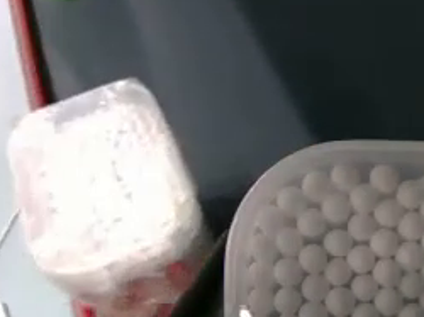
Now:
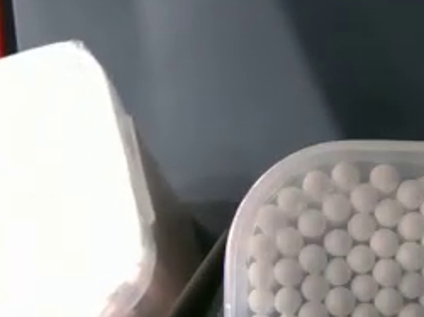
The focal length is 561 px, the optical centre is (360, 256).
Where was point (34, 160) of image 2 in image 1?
[105, 158]
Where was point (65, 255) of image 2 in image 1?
[135, 215]
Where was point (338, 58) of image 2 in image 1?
[307, 85]
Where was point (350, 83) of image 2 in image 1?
[318, 103]
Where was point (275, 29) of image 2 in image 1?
[257, 67]
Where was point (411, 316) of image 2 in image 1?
moved
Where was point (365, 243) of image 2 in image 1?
moved
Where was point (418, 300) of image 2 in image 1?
moved
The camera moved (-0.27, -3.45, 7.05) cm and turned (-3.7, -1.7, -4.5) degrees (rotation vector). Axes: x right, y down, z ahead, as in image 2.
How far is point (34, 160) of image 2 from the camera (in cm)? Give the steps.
Same point in image 1: (105, 158)
Lens distortion: small
Corrected for the turn = (105, 158) rotated by (3.7, 1.7, 4.5) degrees = (131, 103)
Disparity in x = 131 − 34 = 97 px
Pixels from centre = 131 − 360 = -229 px
Depth = (focal length × move right − pixels from centre × move ahead) / disparity = (561 × (-0.27) − (-229) × 7.05) / 97 = (-151.47 − (-1614.45)) / 97 = 1462.98 / 97 = 15.1 cm
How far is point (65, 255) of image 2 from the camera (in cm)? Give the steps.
Same point in image 1: (135, 215)
Lens distortion: small
Corrected for the turn = (135, 215) rotated by (3.7, 1.7, 4.5) degrees = (158, 162)
Disparity in x = 158 − 65 = 93 px
Pixels from centre = 158 − 360 = -202 px
Depth = (focal length × move right − pixels from centre × move ahead) / disparity = (561 × (-0.27) − (-202) × 7.05) / 93 = (-151.47 − (-1424.1)) / 93 = 1272.63 / 93 = 13.7 cm
